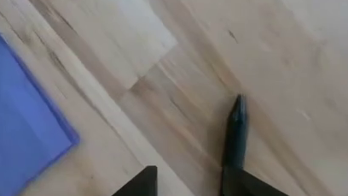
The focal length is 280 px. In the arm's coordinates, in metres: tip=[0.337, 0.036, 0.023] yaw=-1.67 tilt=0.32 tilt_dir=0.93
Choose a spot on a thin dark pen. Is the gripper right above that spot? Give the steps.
Thin dark pen: pixel (235, 144)
Where the gripper would land: (204, 156)
Error right in the image ≈ 0.014 m
Error up in the image ≈ 0.008 m
Image right, in the arm's axes = (cos(yaw), sin(yaw)) = (cos(-1.67), sin(-1.67)) = (-0.099, -0.995)
Image up, in the arm's axes = (-sin(yaw), cos(yaw)) = (0.995, -0.099)
Move = error right * image right + error up * image up = 0.014 * (-0.099, -0.995) + 0.008 * (0.995, -0.099) = (0.007, -0.015) m
New position = tip + move = (0.337, 0.036) + (0.007, -0.015) = (0.344, 0.021) m
Distance to move = sqrt(0.007^2 + (-0.015)^2) = 0.017 m
Lined up (within 0.02 m)? 0.017 < 0.02, so yes
